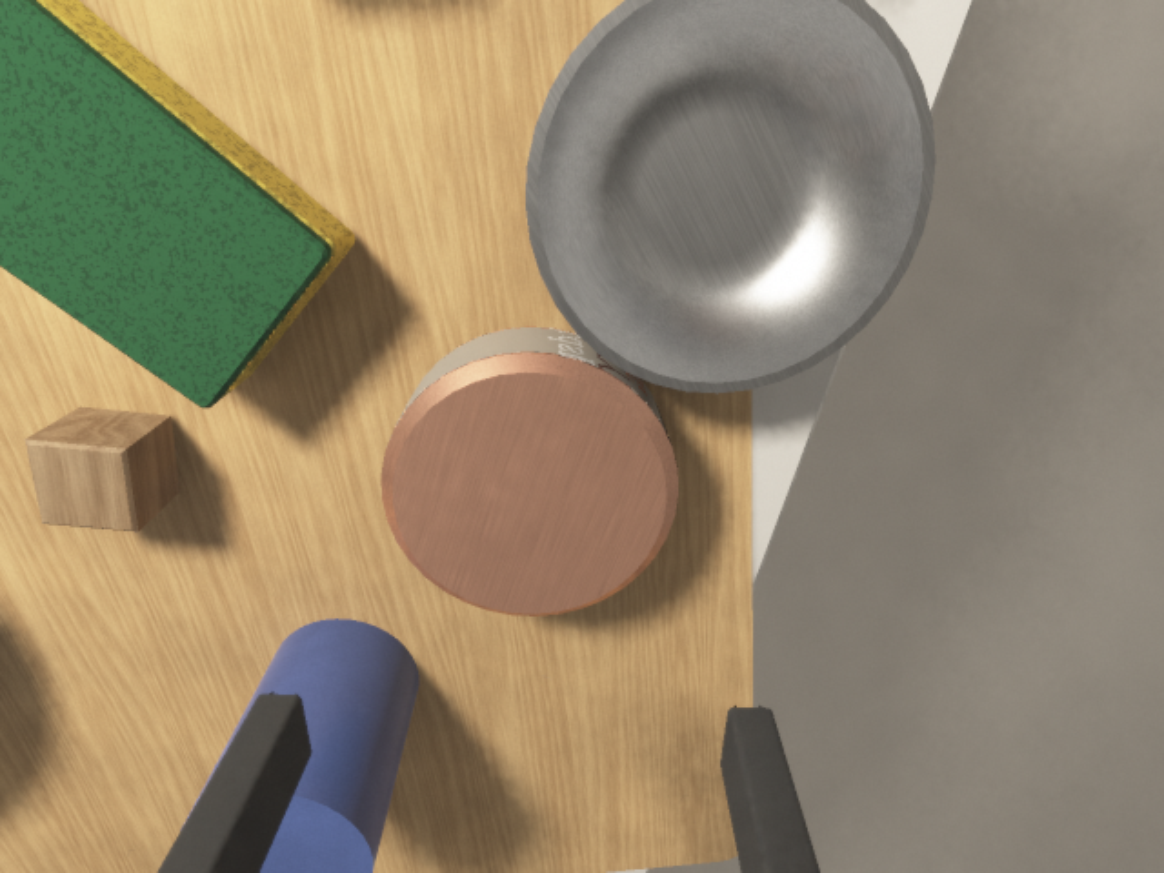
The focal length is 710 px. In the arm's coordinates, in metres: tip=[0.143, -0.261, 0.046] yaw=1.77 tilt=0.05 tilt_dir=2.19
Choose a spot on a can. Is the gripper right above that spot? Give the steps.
Can: at (530, 473)
Spot straight below the gripper: (533, 482)
Gap right in the image ≈ -0.001 m
Gap up in the image ≈ 0.002 m
Image right, in the arm's axes = (cos(yaw), sin(yaw)) = (cos(1.77), sin(1.77)) = (-0.198, 0.980)
Image up, in the arm's axes = (-sin(yaw), cos(yaw)) = (-0.980, -0.198)
Move = gap right · image right + gap up · image up = -0.001 · (-0.198, 0.980) + 0.002 · (-0.980, -0.198) = (-0.002, -0.001) m
Goal = tip + move = (0.143, -0.261) + (-0.002, -0.001) = (0.141, -0.262) m
Length of the move = √((-0.002)² + (-0.001)²) = 0.002 m
Lined up (within 0.02 m)? 0.002 < 0.02, so yes
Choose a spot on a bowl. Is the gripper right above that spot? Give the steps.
Bowl: at (730, 186)
Spot straight below the gripper: (533, 482)
Gap right in the image ≈ 0.054 m
Gap up in the image ≈ 0.077 m
Image right, in the arm's axes = (cos(yaw), sin(yaw)) = (cos(1.77), sin(1.77)) = (-0.198, 0.980)
Image up, in the arm's axes = (-sin(yaw), cos(yaw)) = (-0.980, -0.198)
Move = gap right · image right + gap up · image up = 0.054 · (-0.198, 0.980) + 0.077 · (-0.980, -0.198) = (-0.086, 0.038) m
Goal = tip + move = (0.143, -0.261) + (-0.086, 0.038) = (0.057, -0.223) m
Length of the move = √((-0.086)² + 0.038²) = 0.094 m
Lined up (within 0.02 m)? 0.094 ≥ 0.02, so no
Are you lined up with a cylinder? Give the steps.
Cylinder: at (348, 739)
Spot straight below the gripper: (533, 482)
Gap right in the image ≈ -0.055 m
Gap up in the image ≈ -0.080 m
Image right, in the arm's axes = (cos(yaw), sin(yaw)) = (cos(1.77), sin(1.77)) = (-0.198, 0.980)
Image up, in the arm's axes = (-sin(yaw), cos(yaw)) = (-0.980, -0.198)
Move = gap right · image right + gap up · image up = -0.055 · (-0.198, 0.980) + (-0.080) · (-0.980, -0.198) = (0.089, -0.038) m
Goal = tip + move = (0.143, -0.261) + (0.089, -0.038) = (0.232, -0.299) m
Length of the move = √(0.089² + (-0.038)²) = 0.097 m
Lined up (within 0.02 m)? 0.097 ≥ 0.02, so no
